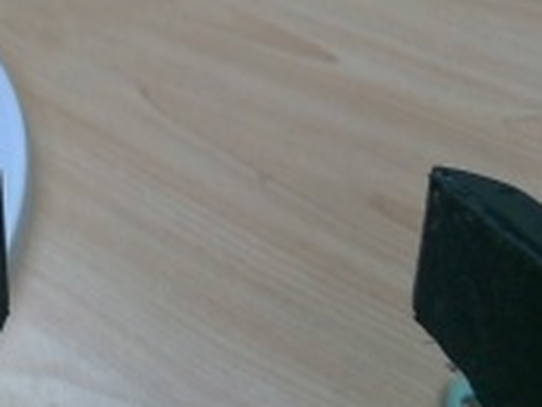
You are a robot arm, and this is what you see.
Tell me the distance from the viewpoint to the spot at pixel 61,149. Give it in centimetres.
22.7
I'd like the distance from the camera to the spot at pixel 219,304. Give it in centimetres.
20.4
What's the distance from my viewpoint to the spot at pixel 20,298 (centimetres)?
19.6
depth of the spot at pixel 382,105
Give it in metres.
0.255
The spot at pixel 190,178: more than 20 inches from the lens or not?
Nope
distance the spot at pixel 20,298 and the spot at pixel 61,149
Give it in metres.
0.056
